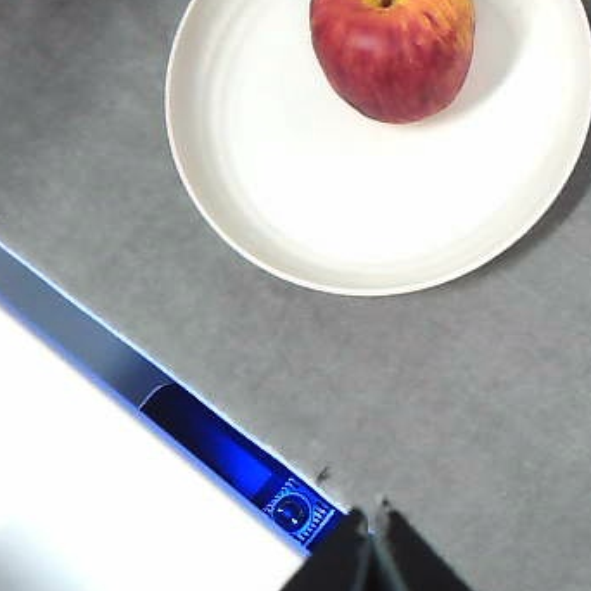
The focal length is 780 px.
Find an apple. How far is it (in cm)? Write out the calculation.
Pixel: (393, 23)
Opposite edges: (313, 42), (472, 42)
Size in pixels = 472 - 313 = 159 px
True size ≈ 6.8 cm
Depth = focal length × true size / size in pixels = 780 × 6.8 / 159 = 33.4 cm
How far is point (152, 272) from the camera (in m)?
0.39
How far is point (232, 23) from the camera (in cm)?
38.9
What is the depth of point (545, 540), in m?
0.35
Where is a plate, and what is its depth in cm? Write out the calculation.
Pixel: (343, 203)
Opposite edges: (168, 128), (586, 128)
Size in pixels = 586 - 168 = 418 px
True size ≈ 19.6 cm
Depth = focal length × true size / size in pixels = 780 × 19.6 / 418 = 36.6 cm
